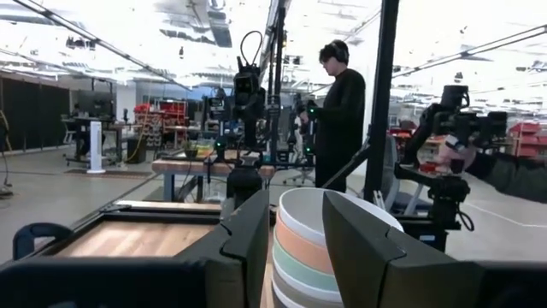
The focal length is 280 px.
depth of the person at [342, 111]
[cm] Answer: About 180.0 cm.
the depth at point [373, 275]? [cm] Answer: Around 6.6 cm.
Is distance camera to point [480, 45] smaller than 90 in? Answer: No.
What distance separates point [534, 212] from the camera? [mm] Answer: 4390 mm or so.
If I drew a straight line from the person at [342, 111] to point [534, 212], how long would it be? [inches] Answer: It's about 184.5 in.
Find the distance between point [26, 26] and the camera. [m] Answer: That's 4.823 m.
